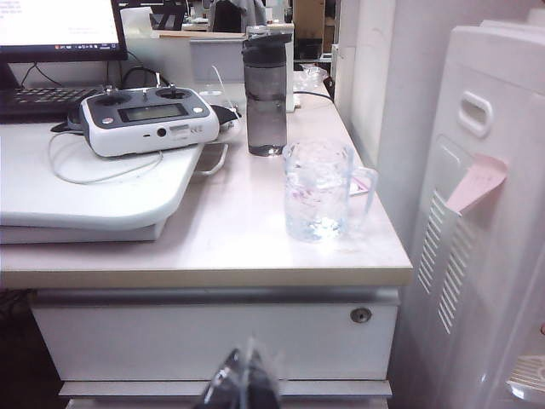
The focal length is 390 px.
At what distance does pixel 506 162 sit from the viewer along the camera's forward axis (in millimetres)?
409

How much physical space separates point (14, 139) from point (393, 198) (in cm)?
62.1

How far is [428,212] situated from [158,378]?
46.6cm

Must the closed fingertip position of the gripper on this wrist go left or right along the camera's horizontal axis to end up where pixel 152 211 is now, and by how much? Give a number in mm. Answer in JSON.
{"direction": "left", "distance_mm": 124}

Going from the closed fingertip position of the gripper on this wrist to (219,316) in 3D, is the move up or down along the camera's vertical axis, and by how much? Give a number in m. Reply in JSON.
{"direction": "down", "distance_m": 0.093}

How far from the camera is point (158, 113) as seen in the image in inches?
21.34

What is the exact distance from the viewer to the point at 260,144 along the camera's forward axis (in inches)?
26.32

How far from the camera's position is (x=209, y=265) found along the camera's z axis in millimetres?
407

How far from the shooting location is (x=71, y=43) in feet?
2.263

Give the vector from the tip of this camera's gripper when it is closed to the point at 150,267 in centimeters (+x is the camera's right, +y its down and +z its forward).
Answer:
(-12.7, 2.8, 31.4)

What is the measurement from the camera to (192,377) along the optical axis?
19.87 inches

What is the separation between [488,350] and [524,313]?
0.069 meters

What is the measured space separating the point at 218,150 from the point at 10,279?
368 millimetres

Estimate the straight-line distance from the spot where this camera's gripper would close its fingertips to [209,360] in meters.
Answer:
0.433

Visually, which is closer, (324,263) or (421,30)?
(324,263)

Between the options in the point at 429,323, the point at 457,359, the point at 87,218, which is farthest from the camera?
the point at 429,323

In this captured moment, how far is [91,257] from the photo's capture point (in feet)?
1.387

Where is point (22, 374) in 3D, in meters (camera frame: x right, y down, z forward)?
(-0.750, 0.493, 1.125)

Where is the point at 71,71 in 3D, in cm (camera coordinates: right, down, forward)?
(-45.2, -29.1, 84.2)

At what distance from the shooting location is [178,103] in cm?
56.5

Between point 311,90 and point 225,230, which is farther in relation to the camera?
point 311,90

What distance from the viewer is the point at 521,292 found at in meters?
0.414

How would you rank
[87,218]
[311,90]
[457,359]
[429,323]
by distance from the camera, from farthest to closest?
1. [311,90]
2. [429,323]
3. [457,359]
4. [87,218]

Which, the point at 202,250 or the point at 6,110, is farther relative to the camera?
the point at 6,110

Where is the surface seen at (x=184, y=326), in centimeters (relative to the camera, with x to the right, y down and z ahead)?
(-11.4, 14.5, 46.5)

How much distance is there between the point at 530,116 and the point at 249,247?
12.12 inches

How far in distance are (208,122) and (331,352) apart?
13.72 inches
